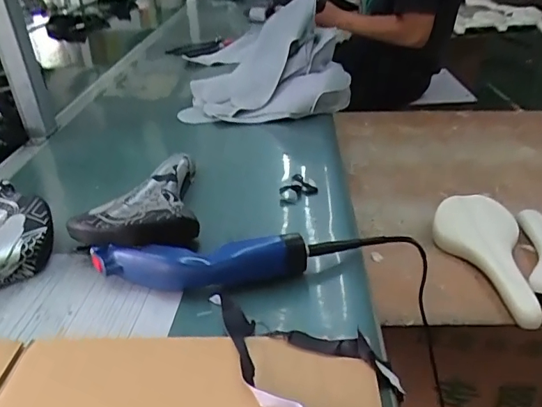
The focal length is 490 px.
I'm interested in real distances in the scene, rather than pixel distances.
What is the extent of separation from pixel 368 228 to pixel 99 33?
167.1 cm

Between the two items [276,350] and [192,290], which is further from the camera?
[192,290]

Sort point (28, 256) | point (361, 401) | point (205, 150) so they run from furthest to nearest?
point (205, 150) > point (28, 256) > point (361, 401)

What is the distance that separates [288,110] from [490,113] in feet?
2.678

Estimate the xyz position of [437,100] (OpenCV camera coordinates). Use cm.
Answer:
(56.9, -35.3, 166.9)

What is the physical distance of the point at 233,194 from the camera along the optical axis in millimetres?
1181

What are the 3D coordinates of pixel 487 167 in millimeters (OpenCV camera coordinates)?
(542, -90, 1226)

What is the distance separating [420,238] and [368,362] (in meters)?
0.553

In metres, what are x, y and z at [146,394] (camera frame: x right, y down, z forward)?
(-0.086, 0.132, 0.338)

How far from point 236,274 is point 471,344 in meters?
0.517

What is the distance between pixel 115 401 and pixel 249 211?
89.7 cm

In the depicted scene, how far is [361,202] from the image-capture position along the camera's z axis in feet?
3.711

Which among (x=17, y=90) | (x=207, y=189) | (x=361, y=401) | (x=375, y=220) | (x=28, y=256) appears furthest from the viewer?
(x=207, y=189)

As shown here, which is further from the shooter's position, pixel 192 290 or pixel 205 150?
pixel 205 150

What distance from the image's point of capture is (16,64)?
2.628 ft

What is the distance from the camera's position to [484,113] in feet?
4.891

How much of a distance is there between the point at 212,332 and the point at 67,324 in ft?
0.449

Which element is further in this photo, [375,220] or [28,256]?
[375,220]

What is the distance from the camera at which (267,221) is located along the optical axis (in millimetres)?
1247

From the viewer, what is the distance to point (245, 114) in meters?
0.925

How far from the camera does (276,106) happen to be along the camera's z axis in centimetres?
94.4

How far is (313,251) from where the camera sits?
1.691 ft

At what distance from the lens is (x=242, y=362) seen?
380 mm
